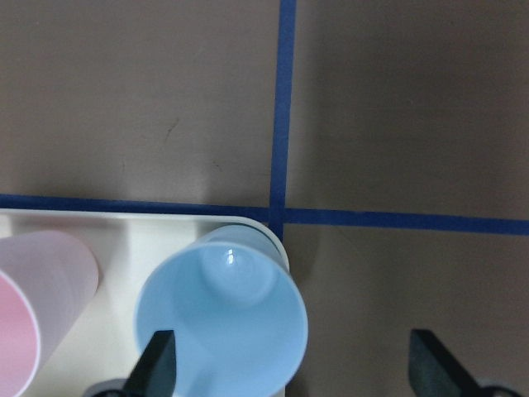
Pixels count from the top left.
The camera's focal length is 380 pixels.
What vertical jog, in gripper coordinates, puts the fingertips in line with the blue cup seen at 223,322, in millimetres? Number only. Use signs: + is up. -25
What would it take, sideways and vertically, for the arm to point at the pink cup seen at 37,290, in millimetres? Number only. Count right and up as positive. [-119, 14]
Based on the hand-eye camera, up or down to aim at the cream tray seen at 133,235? up
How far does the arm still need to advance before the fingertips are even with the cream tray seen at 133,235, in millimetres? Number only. 91
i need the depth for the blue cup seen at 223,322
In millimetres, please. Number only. 233
